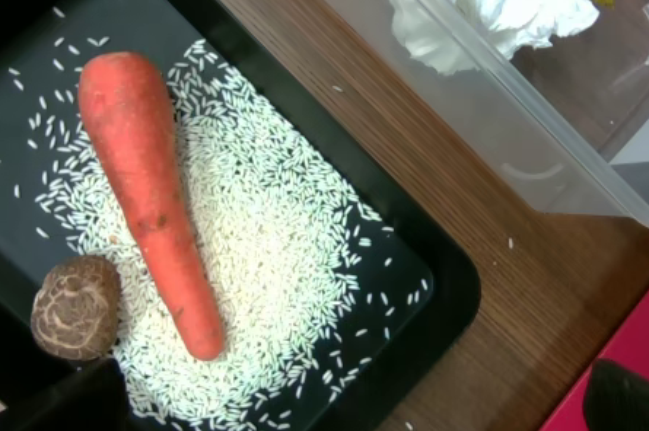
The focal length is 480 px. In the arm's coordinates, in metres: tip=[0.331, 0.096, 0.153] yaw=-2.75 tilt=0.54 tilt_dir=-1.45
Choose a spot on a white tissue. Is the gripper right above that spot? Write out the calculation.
White tissue: pixel (519, 16)
Where the gripper would land: (308, 297)
Gap right in the image: about 0.101 m
Gap up in the image: about 0.145 m
Image right, in the arm's axes = (cos(yaw), sin(yaw)) = (cos(-2.75), sin(-2.75)) = (-0.924, -0.382)
Image up, in the arm's axes = (-sin(yaw), cos(yaw)) = (0.382, -0.924)
Move = gap right * image right + gap up * image up = 0.101 * (-0.924, -0.382) + 0.145 * (0.382, -0.924) = (-0.038, -0.173) m
Goal = tip + move = (0.331, 0.096) + (-0.038, -0.173) = (0.293, -0.077) m
Distance to move = sqrt((-0.038)^2 + (-0.173)^2) = 0.177 m
Lined up (within 0.02 m)? 0.177 >= 0.02, so no
